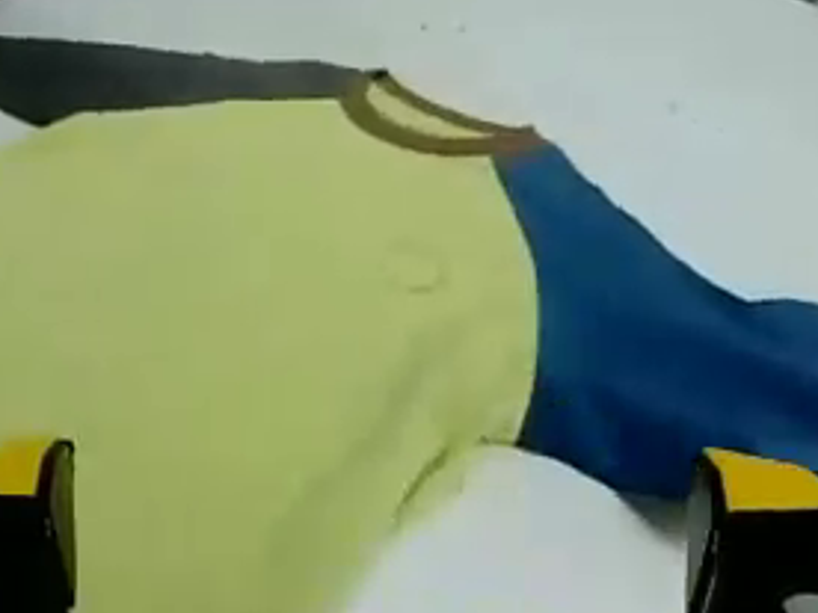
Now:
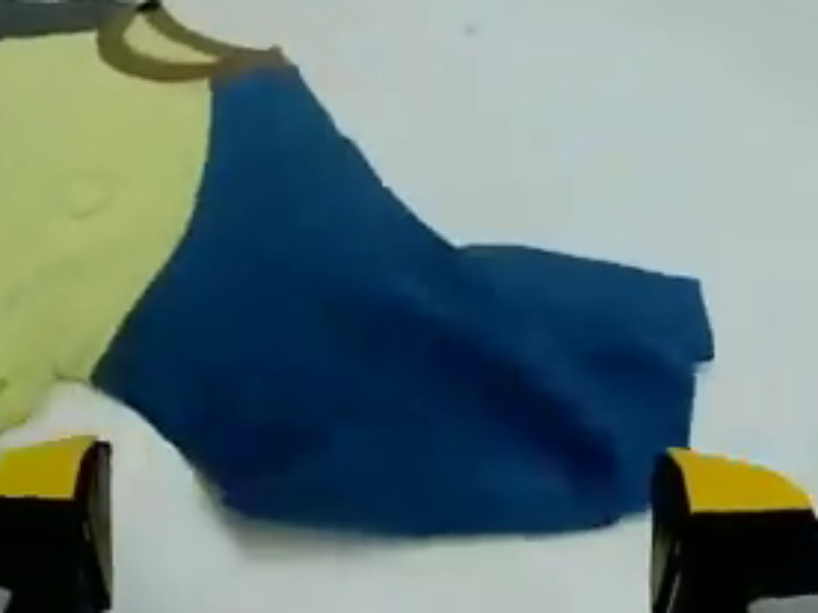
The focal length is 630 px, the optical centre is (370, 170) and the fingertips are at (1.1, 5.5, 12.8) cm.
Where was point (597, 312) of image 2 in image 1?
out of view
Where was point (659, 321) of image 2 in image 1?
out of view
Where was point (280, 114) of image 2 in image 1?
[564, 191]
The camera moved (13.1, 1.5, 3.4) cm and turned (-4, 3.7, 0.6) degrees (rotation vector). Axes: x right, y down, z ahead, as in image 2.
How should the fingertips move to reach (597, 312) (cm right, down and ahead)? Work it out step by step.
Match in image 1: out of view, so can't triangulate
Estimated depth ≈ 20.5 cm
Right of the camera ≈ 7.9 cm
Down from the camera ≈ 4.9 cm
From the fingertips = (right, down, depth) - fingertips = (7.9, 4.9, 20.5) - (1.1, 5.5, 12.8) = (6.8, -0.6, 7.7) cm
Would the fingertips close on that exact spot? no
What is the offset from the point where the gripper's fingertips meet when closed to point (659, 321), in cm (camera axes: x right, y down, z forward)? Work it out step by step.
Match in image 1: out of view, so can't triangulate
Estimated depth ≈ 20.3 cm
Right of the camera ≈ 10.3 cm
Down from the camera ≈ 5.4 cm
From the fingertips = (right, down, depth) - fingertips = (10.3, 5.4, 20.3) - (1.1, 5.5, 12.8) = (9.2, -0.1, 7.5) cm
Would the fingertips close on that exact spot? no
